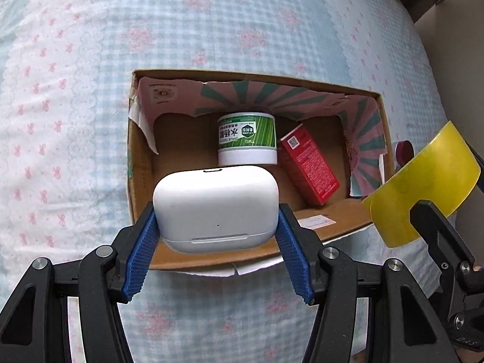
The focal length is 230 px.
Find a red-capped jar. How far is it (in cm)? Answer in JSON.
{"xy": [404, 149], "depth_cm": 33.6}
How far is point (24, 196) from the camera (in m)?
0.21
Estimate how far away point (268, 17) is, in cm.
34.3
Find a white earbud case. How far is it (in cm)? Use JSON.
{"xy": [217, 210], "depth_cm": 9.0}
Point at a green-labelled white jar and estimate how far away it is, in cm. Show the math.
Location: (246, 140)
Opposite edges: (217, 139), (276, 137)
Size in pixels = √((276 - 217)² + (139 - 137)²) = 59 px
Real size ≈ 6.4 cm
Depth = focal length · real size / size in pixels = 230 · 6.4 / 59 = 24.9 cm
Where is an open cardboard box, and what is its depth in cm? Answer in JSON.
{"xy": [139, 159], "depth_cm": 19.8}
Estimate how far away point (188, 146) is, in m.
0.27
